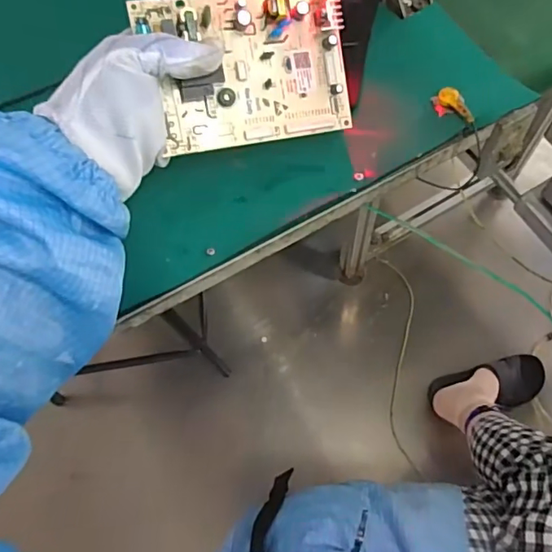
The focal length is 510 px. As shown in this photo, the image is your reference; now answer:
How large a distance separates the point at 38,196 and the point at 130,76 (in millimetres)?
85

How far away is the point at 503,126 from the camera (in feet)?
1.326

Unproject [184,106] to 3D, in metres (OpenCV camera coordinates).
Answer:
(-0.061, -0.115, 0.342)

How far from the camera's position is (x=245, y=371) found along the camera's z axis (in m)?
1.113

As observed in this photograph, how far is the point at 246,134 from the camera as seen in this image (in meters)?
0.355

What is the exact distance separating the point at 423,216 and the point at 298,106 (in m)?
0.767

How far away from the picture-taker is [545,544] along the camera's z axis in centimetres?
52.1

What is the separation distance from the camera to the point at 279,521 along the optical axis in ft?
1.576

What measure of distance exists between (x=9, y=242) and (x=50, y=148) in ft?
0.182

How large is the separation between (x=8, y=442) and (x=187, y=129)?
21.4 cm

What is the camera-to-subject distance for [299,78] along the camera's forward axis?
356mm

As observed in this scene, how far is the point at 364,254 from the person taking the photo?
1012 mm

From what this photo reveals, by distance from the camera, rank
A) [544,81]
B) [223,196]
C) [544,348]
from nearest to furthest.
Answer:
1. [223,196]
2. [544,81]
3. [544,348]

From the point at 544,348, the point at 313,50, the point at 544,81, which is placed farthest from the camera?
the point at 544,348

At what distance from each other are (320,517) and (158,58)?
39.3 centimetres

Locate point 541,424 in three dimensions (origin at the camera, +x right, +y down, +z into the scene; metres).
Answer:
(0.526, 0.291, 0.997)

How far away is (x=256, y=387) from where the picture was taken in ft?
3.592

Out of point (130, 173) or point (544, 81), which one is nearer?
point (130, 173)

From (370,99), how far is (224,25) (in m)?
0.140

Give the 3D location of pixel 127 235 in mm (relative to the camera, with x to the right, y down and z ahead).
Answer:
(-98, -28, 352)

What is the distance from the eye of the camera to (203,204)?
1.268ft

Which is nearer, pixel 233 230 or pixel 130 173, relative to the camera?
pixel 130 173
